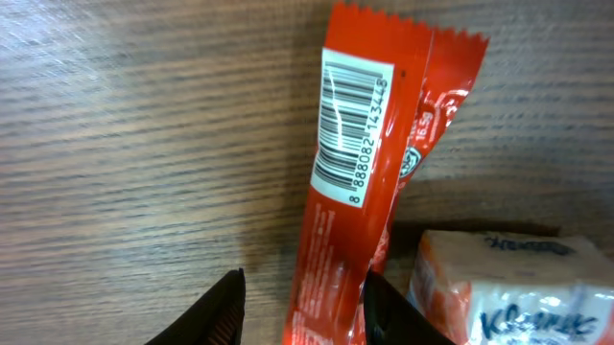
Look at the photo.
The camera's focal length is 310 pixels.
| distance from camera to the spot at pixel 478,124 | 86 mm |
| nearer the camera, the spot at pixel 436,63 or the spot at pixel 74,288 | The spot at pixel 436,63 |
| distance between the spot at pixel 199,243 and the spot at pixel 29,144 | 53 mm |
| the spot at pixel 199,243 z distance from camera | 98 mm |
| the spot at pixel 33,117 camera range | 79 mm |
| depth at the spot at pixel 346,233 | 82 mm |
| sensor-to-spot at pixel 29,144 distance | 82 mm |
